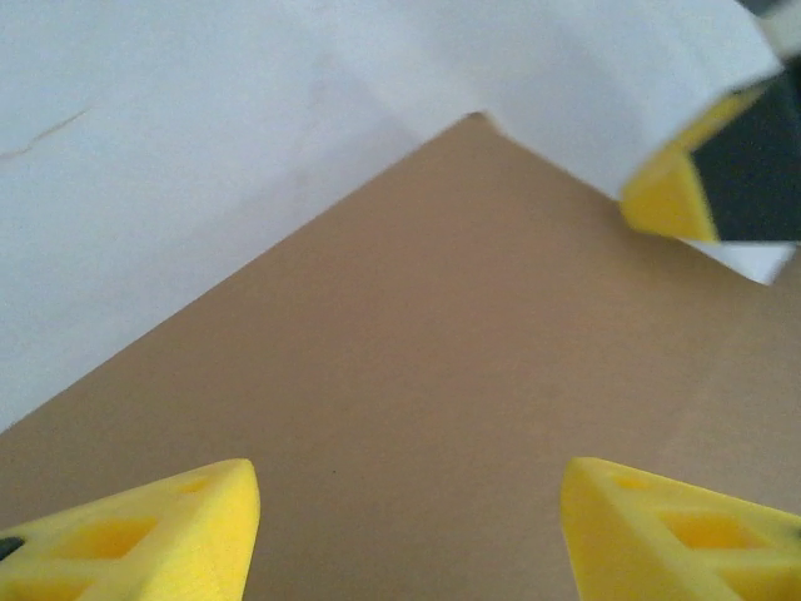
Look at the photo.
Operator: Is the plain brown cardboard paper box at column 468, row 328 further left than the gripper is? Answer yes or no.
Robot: no
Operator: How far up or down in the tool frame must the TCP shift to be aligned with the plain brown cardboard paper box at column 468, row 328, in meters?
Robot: The up/down offset of the plain brown cardboard paper box at column 468, row 328 from the tool axis, in the gripper frame, is 0.02 meters down.
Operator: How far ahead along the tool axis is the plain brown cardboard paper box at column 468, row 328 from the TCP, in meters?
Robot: The plain brown cardboard paper box at column 468, row 328: 0.10 meters.
